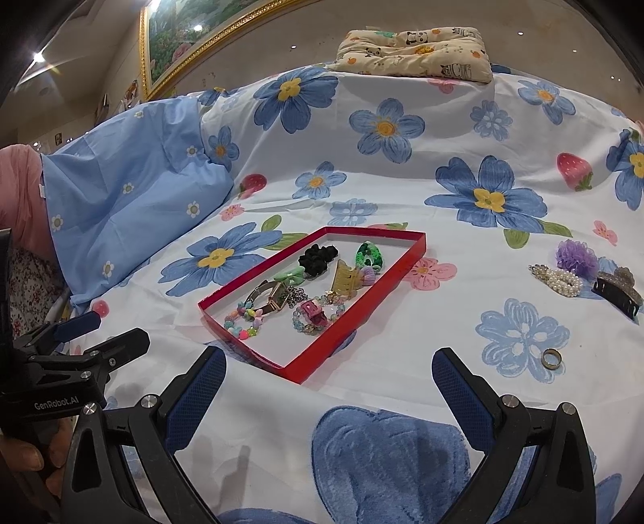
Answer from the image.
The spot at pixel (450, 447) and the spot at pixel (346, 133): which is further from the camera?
the spot at pixel (346, 133)

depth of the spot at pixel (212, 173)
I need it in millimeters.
718 mm

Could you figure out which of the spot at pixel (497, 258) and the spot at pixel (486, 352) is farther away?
the spot at pixel (497, 258)

